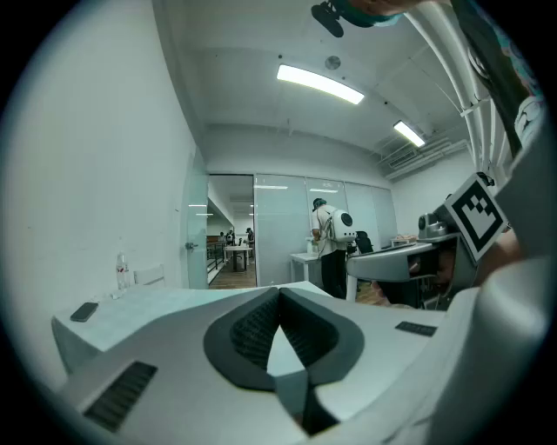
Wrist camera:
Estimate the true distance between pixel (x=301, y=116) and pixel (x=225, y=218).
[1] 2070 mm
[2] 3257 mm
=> [2] 3257 mm
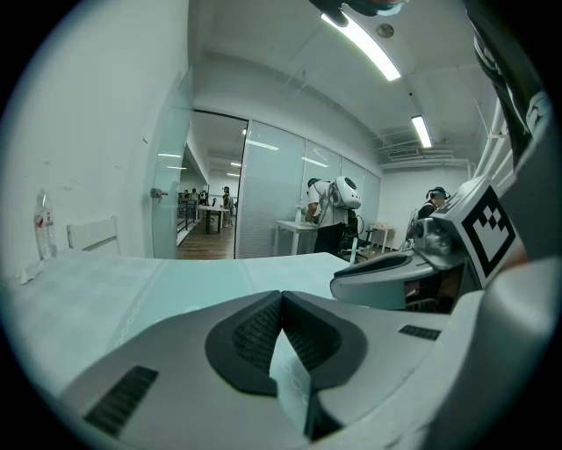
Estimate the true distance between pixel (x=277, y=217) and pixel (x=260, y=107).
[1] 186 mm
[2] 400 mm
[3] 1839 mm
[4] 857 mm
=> [3] 1839 mm
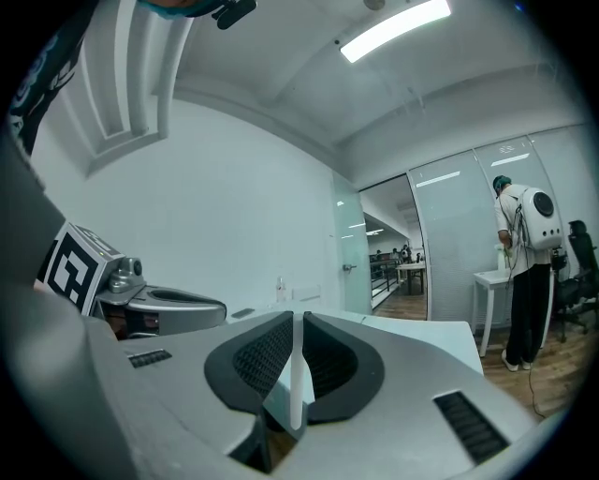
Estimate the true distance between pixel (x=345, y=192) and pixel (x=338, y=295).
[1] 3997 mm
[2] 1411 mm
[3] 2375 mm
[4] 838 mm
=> [2] 1411 mm
